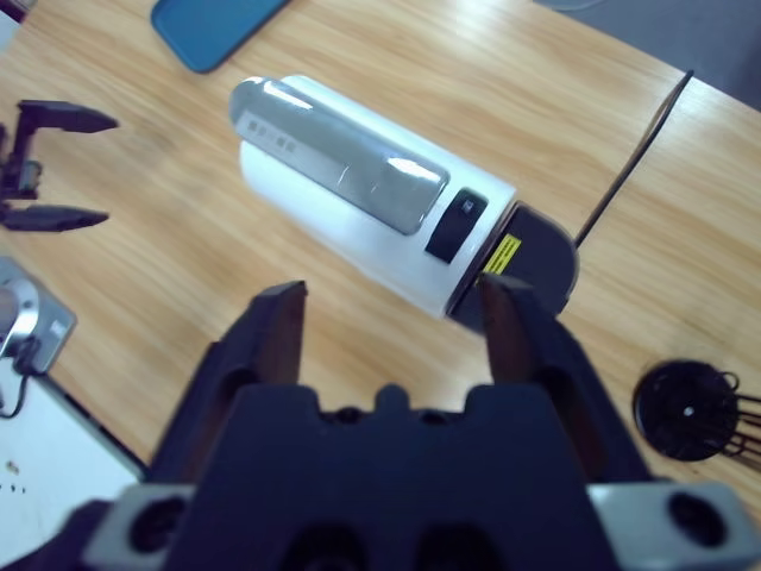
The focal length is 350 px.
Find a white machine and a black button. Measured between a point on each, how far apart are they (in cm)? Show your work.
White machine: pixel (406, 208), depth ≈ 23.3 cm
Black button: pixel (466, 208), depth ≈ 22.6 cm
Gap across the image ≈ 3.9 cm
Depth gap = 23.3 − 22.6 = 0.7 cm
Total distance = √(gap across the image² + depth gap²) = √(3.9² + 0.7²) = 4.0 cm
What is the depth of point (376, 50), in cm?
49.3
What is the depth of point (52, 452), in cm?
50.1
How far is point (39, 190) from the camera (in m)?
0.550
